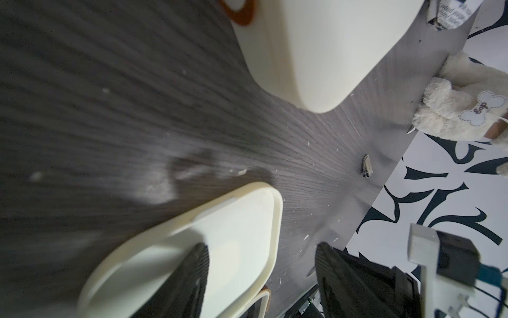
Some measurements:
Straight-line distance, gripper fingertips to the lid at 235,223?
0.8 inches

